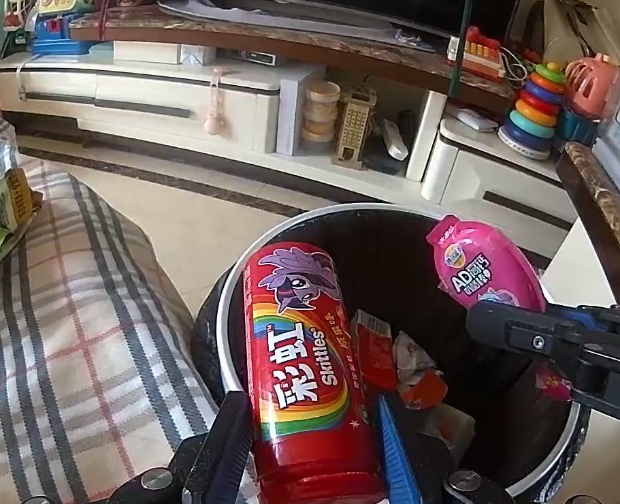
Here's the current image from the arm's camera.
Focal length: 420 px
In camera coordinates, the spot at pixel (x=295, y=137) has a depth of 43.6in.
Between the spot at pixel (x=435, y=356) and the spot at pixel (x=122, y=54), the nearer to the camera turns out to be the spot at pixel (x=435, y=356).
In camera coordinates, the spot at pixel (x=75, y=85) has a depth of 44.6in.
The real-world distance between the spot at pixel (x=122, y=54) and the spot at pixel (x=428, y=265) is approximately 46.8in.
